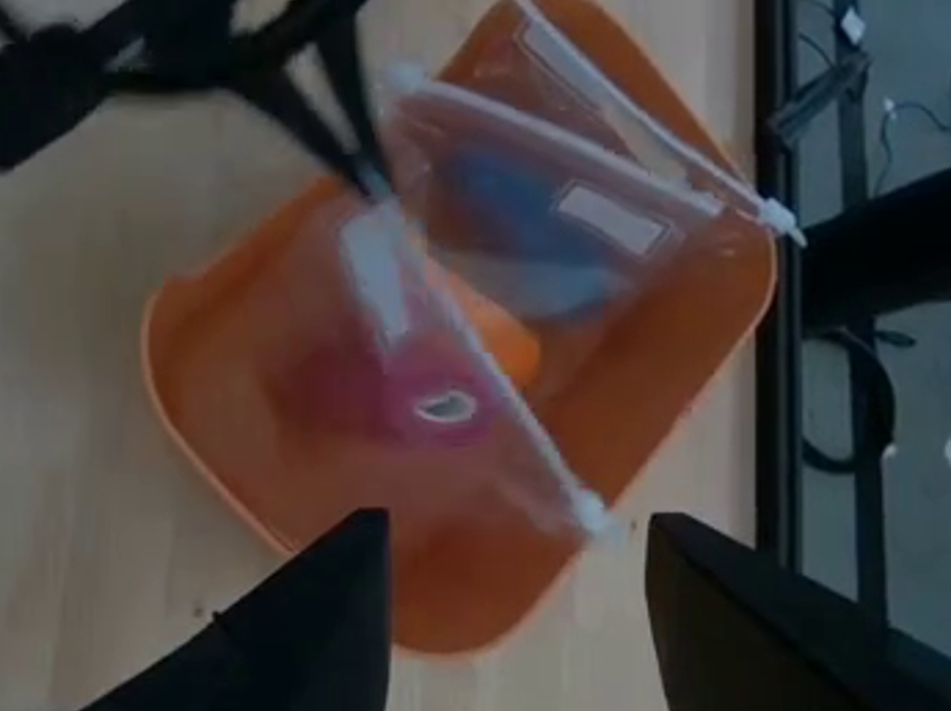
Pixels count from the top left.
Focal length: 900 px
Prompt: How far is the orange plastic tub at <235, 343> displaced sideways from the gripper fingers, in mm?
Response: About 106 millimeters left.

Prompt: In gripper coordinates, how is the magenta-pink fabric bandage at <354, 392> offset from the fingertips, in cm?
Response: Shift 4.8 centimeters left, 9.0 centimeters down and 28.9 centimeters forward.

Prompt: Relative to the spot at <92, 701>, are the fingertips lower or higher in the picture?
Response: The fingertips are higher in the picture.

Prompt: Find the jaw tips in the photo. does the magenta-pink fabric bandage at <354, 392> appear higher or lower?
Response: In the photo, the magenta-pink fabric bandage at <354, 392> appears higher than the jaw tips.

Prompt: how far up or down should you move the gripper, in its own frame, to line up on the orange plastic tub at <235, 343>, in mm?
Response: The up/down offset of the orange plastic tub at <235, 343> from the tool axis, in the gripper frame, is 72 millimeters down.

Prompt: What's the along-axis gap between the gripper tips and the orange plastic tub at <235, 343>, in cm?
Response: Roughly 30.9 centimeters ahead of the tips.

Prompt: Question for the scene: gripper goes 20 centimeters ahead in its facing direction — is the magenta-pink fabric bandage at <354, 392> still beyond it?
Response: Yes

